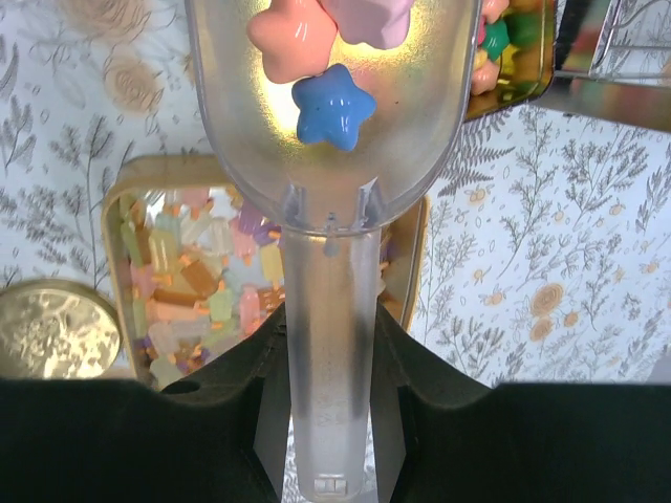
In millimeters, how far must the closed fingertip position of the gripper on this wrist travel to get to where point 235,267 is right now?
152

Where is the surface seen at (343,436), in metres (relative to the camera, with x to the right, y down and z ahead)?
(0.002, 0.054, 0.123)

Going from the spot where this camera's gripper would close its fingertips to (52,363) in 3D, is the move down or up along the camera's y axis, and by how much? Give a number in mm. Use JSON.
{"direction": "down", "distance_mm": 53}

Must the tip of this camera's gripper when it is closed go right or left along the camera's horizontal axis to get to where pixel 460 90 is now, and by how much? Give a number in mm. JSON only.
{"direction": "right", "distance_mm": 28}

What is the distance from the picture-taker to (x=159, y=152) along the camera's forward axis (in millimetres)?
246

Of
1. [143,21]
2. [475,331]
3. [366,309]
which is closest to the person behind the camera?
[366,309]

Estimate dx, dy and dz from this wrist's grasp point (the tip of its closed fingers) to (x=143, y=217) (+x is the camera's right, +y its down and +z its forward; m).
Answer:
(-0.114, -0.042, 0.096)

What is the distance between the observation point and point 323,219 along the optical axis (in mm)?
95

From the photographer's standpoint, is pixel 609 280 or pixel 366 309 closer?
pixel 366 309

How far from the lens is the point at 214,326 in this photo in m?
0.296

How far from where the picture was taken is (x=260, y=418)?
0.241 ft

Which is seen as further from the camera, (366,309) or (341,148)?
(366,309)

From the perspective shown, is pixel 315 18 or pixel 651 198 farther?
pixel 651 198

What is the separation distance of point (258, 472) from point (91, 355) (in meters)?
0.262

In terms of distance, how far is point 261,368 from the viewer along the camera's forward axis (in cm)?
8.6

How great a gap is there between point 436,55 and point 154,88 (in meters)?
0.198

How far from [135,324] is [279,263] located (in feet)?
0.333

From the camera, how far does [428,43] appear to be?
82mm

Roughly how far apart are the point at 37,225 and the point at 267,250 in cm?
13.9

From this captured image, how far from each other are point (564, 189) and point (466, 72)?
321 millimetres

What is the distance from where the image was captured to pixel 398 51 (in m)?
0.083

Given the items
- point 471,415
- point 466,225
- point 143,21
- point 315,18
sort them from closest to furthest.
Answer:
point 471,415
point 315,18
point 143,21
point 466,225

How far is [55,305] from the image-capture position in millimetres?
259

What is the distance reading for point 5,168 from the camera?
0.225 m

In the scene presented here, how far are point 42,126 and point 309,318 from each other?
210 millimetres

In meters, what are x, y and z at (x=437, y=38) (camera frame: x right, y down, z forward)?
(0.020, -0.044, 0.082)

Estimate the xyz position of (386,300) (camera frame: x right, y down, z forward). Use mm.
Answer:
(40, 35, 327)
